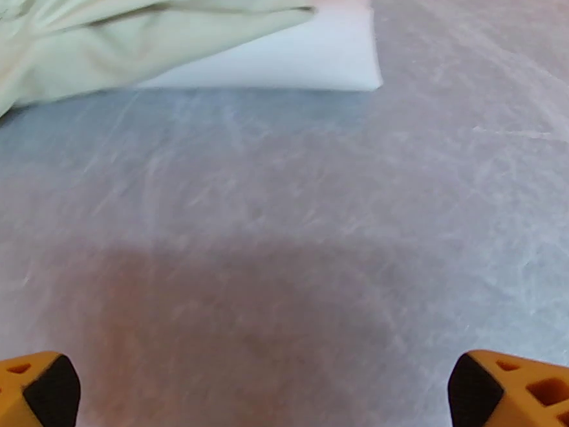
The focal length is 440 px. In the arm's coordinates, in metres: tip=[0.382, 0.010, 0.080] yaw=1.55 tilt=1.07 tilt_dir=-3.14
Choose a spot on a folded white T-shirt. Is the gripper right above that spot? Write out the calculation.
Folded white T-shirt: at (317, 54)
Going straight down, the gripper lands at: (240, 383)
Error right in the image ≈ 0.041 m
Error up in the image ≈ 0.149 m
Image right, in the arm's axes = (cos(yaw), sin(yaw)) = (cos(1.55), sin(1.55)) = (0.021, 1.000)
Image up, in the arm's axes = (-sin(yaw), cos(yaw)) = (-1.000, 0.021)
Move = error right × image right + error up × image up = 0.041 × (0.021, 1.000) + 0.149 × (-1.000, 0.021) = (-0.148, 0.044) m
Goal = tip + move = (0.382, 0.010) + (-0.148, 0.044) = (0.234, 0.054) m
Length of the move = √((-0.148)² + 0.044²) = 0.154 m
Lined up (within 0.02 m)? 0.154 ≥ 0.02, so no
